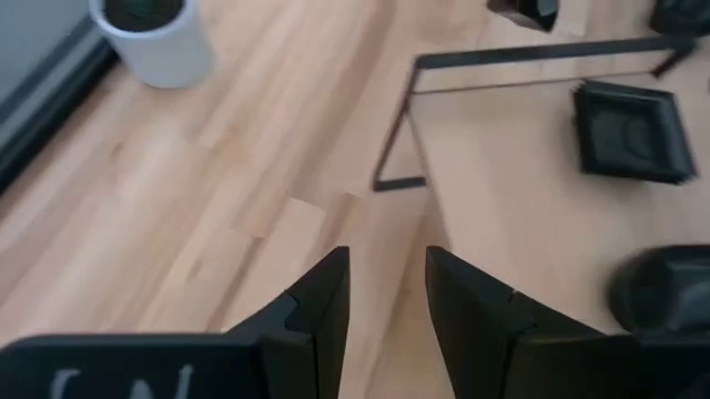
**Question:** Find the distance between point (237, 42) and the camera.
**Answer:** roughly 0.443 metres

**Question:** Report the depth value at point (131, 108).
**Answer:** roughly 0.395 metres

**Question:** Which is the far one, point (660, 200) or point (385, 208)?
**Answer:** point (385, 208)

